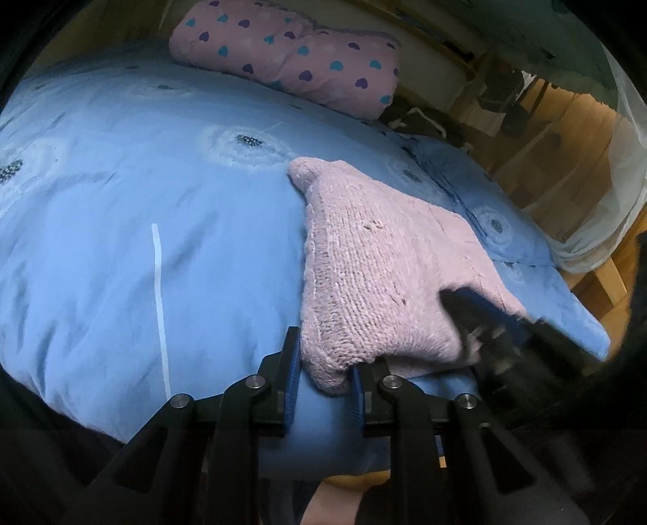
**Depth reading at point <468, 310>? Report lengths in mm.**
123 millimetres

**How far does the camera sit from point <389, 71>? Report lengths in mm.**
610 millimetres

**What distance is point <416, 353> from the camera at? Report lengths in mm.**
111 millimetres

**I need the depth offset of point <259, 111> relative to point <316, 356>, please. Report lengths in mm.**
293 millimetres

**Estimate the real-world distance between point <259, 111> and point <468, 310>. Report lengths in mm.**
478 millimetres

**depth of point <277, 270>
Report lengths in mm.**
171 millimetres

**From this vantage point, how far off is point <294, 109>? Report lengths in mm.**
517 millimetres

